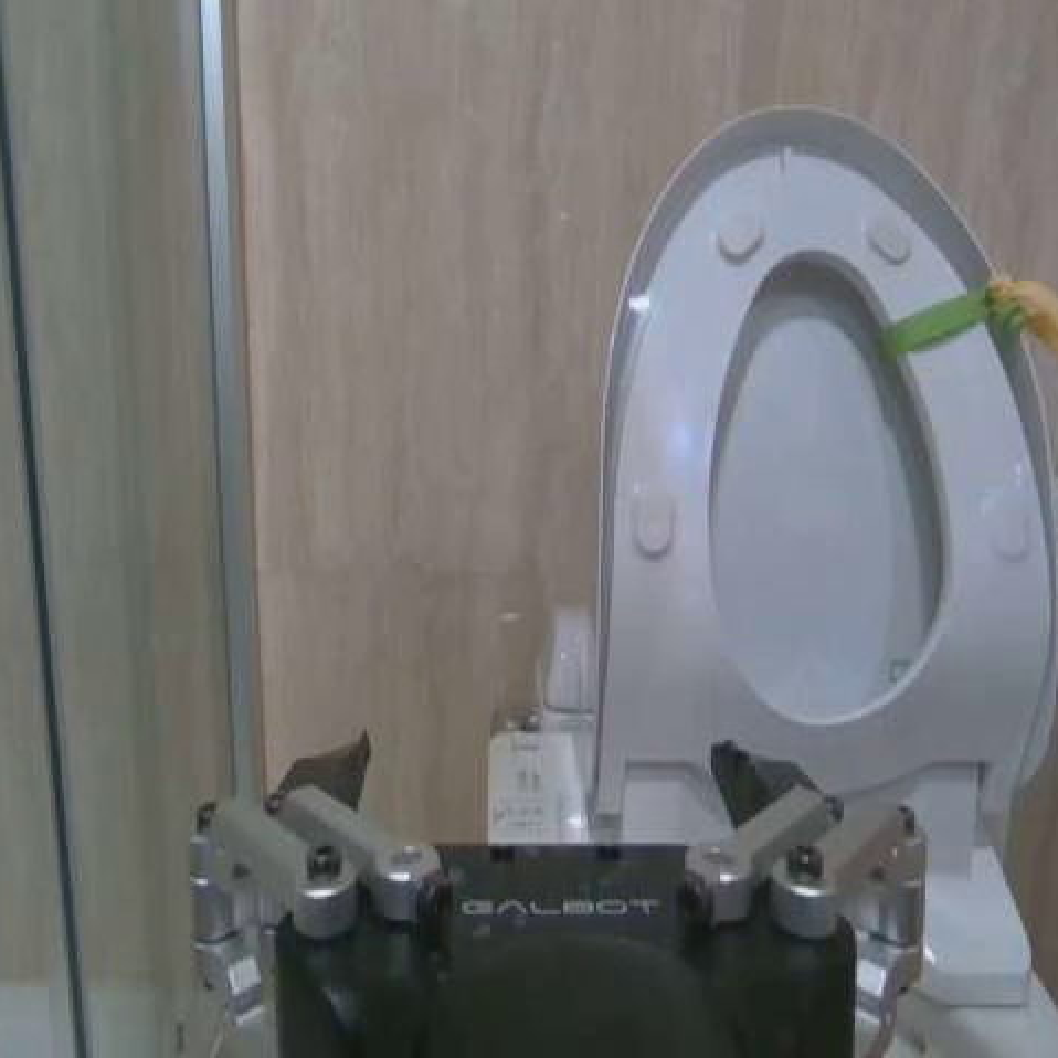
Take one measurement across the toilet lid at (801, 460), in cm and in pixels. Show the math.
Physical span ≈ 37.1 cm
Opposite edges: (604, 460), (1045, 460)
Apparent span = 1045 − 604 = 441 px
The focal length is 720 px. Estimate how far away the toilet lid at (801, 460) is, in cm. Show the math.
Distance = focal length × physical span / apparent span = 720 × 37.1 / 441 = 60.6 cm
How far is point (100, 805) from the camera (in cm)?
63.2
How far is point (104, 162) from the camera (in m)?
0.657
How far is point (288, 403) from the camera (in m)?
0.907
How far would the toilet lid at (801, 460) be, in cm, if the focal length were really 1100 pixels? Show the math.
Distance = focal length × physical span / apparent span = 1100 × 37.1 / 441 = 92.5 cm
